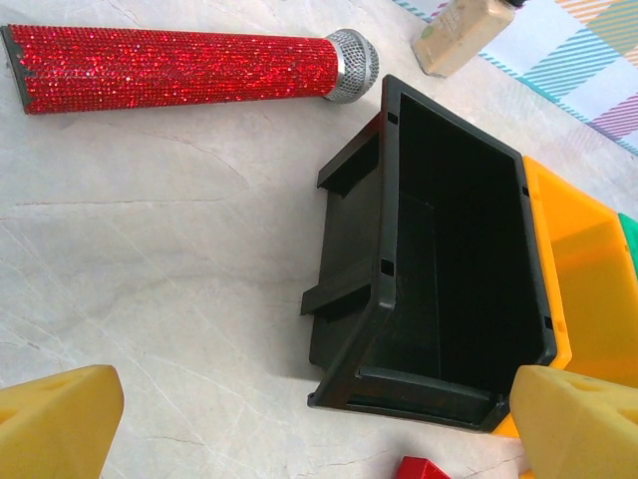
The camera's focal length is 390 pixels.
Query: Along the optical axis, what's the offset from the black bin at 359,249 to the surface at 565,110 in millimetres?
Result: About 400 millimetres.
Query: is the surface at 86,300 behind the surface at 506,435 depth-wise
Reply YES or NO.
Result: NO.
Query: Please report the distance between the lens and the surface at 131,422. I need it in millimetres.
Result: About 171 millimetres.
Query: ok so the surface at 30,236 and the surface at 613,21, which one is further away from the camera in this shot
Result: The surface at 613,21.
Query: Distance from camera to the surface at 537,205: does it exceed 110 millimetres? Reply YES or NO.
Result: YES.
